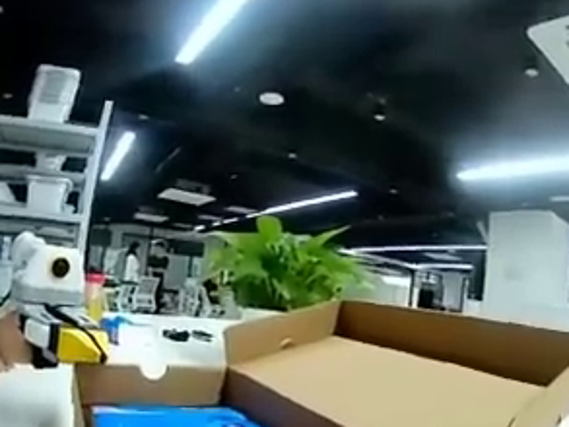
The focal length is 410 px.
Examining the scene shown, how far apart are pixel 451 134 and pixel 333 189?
6.769ft

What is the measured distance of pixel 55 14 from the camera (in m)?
2.385

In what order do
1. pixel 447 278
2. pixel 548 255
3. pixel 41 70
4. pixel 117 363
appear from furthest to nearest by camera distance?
1. pixel 447 278
2. pixel 548 255
3. pixel 41 70
4. pixel 117 363

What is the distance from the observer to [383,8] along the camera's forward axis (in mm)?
2260

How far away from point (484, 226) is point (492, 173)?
1552mm

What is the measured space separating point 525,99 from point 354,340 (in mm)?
3065

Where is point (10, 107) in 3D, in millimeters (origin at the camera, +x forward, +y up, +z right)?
(3505, 1292, -2783)

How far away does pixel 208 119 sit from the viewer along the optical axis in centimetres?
407.8

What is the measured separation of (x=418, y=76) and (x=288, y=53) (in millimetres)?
968

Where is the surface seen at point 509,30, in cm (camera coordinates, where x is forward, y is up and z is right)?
(206.8, 121.4, 135.9)

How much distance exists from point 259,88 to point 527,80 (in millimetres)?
2150

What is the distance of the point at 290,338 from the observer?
0.421m

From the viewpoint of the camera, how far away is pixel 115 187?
538.6cm

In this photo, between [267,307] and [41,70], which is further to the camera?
[41,70]

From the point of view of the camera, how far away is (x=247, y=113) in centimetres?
391.8

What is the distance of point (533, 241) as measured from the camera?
4687mm

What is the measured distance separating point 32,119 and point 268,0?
1636 millimetres

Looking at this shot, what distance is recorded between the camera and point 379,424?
22.3 centimetres

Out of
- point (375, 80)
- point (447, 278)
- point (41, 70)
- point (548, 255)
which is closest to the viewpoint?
point (41, 70)

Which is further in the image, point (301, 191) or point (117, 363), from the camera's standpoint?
point (301, 191)

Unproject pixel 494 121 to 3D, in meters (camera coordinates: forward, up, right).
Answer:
(3.148, 0.881, 1.780)

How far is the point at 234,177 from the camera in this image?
17.734 ft

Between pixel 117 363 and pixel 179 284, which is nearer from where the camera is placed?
pixel 117 363
